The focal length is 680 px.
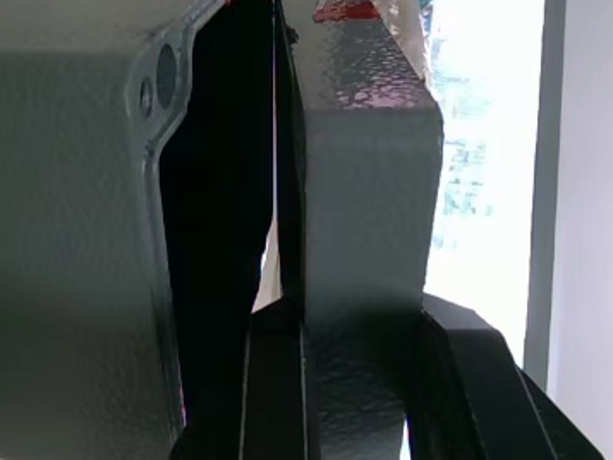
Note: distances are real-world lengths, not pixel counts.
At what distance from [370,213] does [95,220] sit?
0.032m

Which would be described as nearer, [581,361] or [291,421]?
[291,421]

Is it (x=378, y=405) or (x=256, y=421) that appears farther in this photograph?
(x=378, y=405)

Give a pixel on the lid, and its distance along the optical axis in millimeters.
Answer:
(368, 105), 78 millimeters

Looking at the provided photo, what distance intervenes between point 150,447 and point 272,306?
0.091 feet

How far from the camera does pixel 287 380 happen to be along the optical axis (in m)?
0.075

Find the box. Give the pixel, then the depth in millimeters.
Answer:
(14,206), 77 millimeters

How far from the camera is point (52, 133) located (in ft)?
0.237

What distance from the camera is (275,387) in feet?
0.241

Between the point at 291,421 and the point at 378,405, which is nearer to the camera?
the point at 291,421

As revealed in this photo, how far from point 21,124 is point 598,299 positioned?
2.769ft

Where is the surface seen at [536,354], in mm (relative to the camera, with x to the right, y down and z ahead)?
(273, 149, 820)

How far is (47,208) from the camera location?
0.077m

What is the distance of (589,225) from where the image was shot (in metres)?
0.833

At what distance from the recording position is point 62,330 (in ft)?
0.282

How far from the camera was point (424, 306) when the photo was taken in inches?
3.58

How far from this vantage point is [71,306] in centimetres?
8.4

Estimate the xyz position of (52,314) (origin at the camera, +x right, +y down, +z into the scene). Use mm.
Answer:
(-33, 11, 85)
